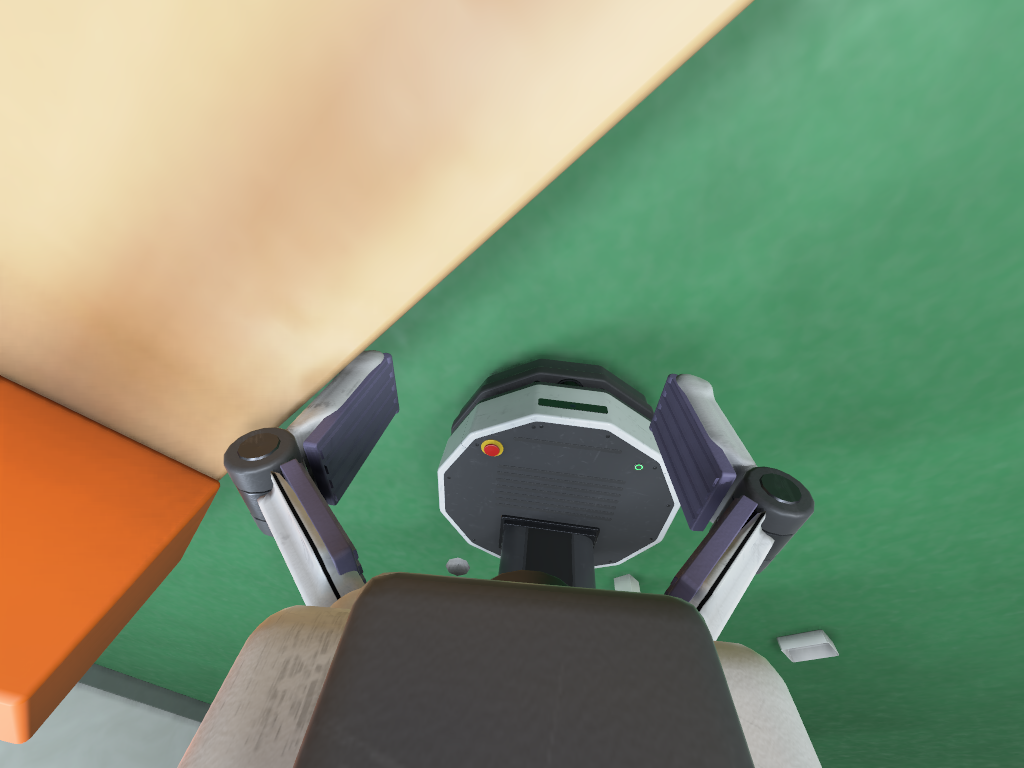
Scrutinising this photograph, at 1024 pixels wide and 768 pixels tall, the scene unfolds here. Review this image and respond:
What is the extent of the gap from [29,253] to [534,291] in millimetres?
815

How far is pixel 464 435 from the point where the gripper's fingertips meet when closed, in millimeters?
704

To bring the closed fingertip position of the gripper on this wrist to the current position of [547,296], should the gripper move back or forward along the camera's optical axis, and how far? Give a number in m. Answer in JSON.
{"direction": "forward", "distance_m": 0.733}

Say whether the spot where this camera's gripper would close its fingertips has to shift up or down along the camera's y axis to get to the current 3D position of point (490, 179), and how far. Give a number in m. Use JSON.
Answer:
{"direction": "up", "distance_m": 0.038}

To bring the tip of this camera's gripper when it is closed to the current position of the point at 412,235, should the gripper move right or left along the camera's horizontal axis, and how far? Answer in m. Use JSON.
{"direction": "left", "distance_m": 0.023}

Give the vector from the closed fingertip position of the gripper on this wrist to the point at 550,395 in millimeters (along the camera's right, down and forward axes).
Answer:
(76, 22, 662)

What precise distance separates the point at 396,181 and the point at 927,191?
3.341ft

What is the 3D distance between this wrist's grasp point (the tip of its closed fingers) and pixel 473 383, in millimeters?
904

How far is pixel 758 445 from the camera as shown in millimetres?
1054

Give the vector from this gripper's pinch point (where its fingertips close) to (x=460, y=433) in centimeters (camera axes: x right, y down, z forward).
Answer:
(-12.0, 11.0, 73.1)

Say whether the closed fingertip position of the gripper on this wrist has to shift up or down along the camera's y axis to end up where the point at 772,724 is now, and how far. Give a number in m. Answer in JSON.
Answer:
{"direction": "down", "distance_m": 0.037}

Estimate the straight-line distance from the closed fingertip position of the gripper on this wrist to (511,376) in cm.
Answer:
76.5

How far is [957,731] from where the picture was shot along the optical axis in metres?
2.031

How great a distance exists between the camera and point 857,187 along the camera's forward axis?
68.9cm

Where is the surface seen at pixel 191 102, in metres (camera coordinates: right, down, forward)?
(-0.054, -0.048, 0.065)

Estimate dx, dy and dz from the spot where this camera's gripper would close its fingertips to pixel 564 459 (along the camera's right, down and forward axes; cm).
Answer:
(10.6, 15.6, 67.0)

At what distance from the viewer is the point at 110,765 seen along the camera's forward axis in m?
2.878

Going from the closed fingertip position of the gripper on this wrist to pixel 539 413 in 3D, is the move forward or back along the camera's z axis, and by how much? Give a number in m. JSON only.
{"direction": "forward", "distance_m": 0.613}

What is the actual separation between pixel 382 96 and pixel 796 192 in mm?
891

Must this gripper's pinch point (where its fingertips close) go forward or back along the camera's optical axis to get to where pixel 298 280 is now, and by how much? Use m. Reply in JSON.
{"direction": "back", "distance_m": 0.054}
